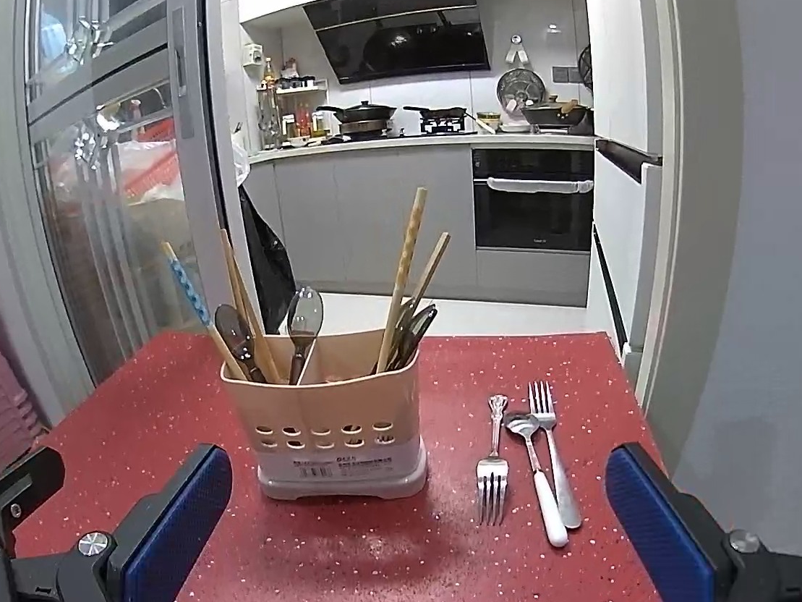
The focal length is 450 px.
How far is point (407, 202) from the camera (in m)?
2.03
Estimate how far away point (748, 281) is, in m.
0.38
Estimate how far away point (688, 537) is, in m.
0.07
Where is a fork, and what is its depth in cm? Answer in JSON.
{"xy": [539, 390], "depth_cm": 48.6}
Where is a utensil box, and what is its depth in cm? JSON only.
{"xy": [342, 433], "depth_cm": 34.0}
